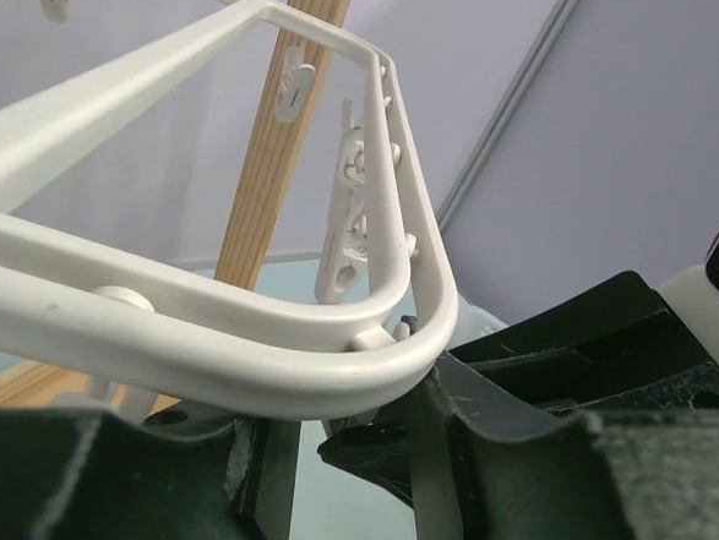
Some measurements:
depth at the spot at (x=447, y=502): 68 mm
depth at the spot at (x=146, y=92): 139 mm
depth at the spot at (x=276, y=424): 90 mm
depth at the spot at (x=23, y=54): 494 mm
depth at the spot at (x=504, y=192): 1025 mm
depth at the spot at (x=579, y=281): 912 mm
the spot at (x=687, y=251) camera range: 774 mm
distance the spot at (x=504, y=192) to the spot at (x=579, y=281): 245 mm
